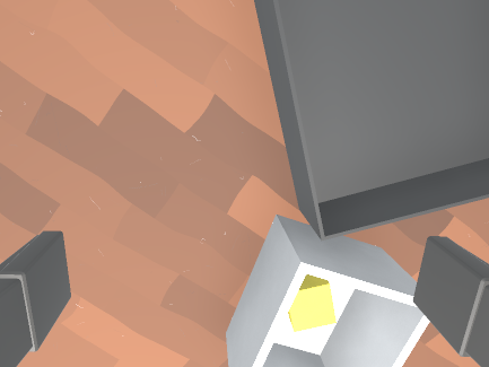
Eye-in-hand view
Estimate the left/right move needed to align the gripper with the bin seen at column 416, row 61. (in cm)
12.5 cm to the right to line up with the bin seen at column 416, row 61.

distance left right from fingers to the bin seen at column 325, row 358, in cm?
Should be 8.4 cm to the right.

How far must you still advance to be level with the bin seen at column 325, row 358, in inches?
5.7 in forward.

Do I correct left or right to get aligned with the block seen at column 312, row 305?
Right!

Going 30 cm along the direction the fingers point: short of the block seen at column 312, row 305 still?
no

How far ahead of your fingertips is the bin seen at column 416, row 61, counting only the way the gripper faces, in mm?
158 mm or so.

